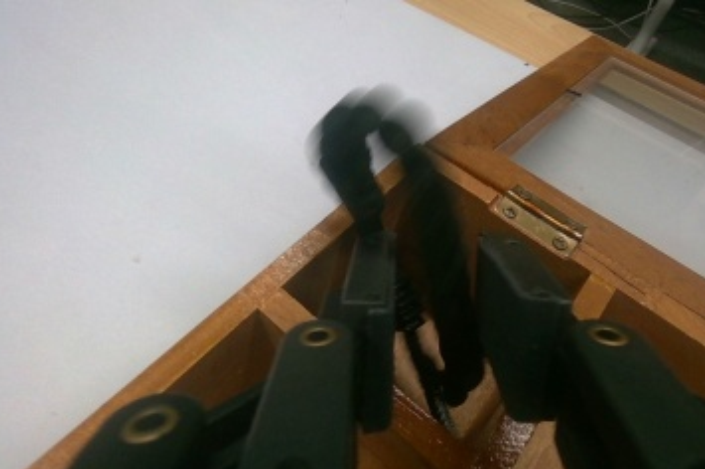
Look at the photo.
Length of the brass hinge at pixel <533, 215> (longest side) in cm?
2.4
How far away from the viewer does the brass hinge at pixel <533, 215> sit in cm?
12.4
